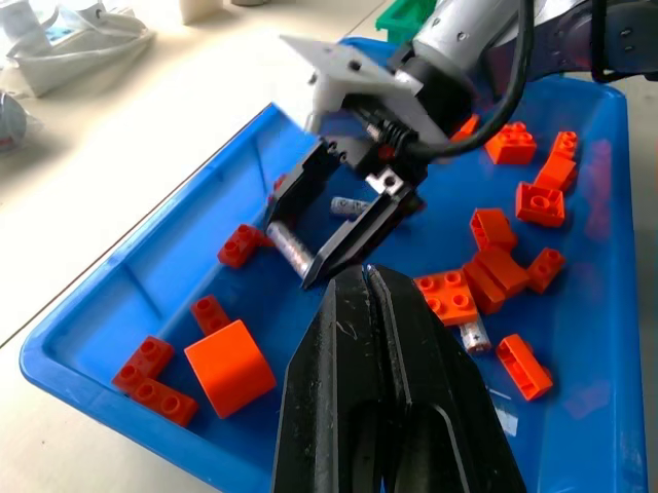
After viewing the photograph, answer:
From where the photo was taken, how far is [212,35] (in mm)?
488

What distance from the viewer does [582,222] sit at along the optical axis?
25.0 cm

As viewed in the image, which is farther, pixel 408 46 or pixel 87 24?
pixel 87 24

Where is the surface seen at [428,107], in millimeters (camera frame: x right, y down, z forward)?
(52, -74, 206)

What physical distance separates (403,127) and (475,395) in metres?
0.13

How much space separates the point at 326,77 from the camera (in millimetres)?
149

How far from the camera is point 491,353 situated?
21.2cm

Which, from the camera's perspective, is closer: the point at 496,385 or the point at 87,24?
the point at 496,385

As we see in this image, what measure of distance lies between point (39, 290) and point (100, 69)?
10.97 inches

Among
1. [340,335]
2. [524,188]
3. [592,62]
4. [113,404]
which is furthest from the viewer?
[524,188]

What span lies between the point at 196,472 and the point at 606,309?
178mm

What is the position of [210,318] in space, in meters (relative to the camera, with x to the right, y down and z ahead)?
(-0.062, 0.037, 0.217)

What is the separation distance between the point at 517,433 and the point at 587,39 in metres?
0.19

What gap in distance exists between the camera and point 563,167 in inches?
11.49

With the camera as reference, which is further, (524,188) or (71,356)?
(524,188)

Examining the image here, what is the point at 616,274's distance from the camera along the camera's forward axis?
18.3 cm

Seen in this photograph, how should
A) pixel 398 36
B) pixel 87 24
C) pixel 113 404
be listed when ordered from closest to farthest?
pixel 113 404, pixel 398 36, pixel 87 24

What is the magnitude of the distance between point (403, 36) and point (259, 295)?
0.26 metres

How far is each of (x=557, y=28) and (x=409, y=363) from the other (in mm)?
208

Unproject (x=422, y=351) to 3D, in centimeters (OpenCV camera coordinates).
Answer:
(1.5, 1.6, 6.3)

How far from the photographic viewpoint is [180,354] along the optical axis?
0.21 m

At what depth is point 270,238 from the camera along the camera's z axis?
10.12 inches

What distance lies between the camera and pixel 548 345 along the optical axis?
21.4 cm
